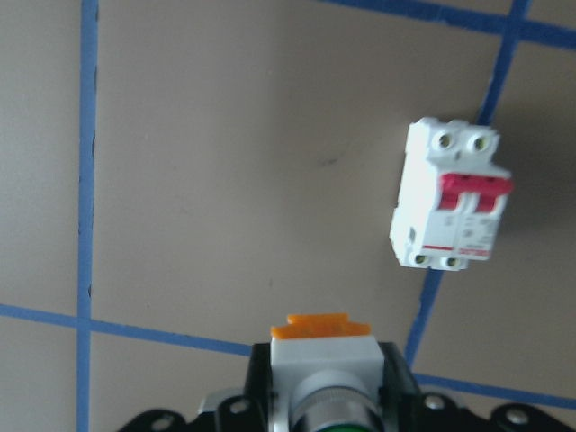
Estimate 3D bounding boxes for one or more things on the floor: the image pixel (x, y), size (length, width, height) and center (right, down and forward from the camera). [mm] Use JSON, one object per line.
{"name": "white circuit breaker", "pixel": [453, 197], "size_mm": [80, 45, 50], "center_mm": [89, -12, 233]}

